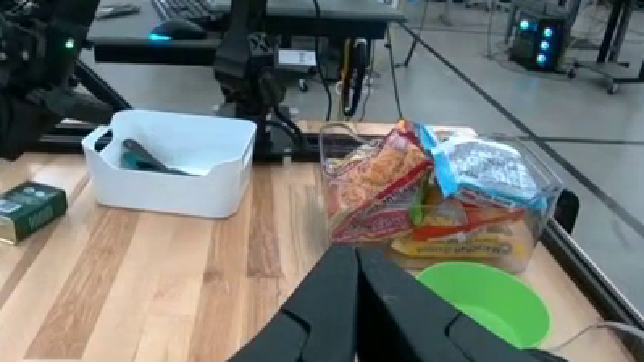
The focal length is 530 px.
which is deeper the white bin or the small dark green box
white bin

How wide should I open the fingers to get around the white bin? In mm, please. A rough figure will do. Number only.
194

what's the real distance the white bin seen at (200, 144) to the small dark green box seen at (7, 218)
In mm, please. A rough figure will do. Number only.
258

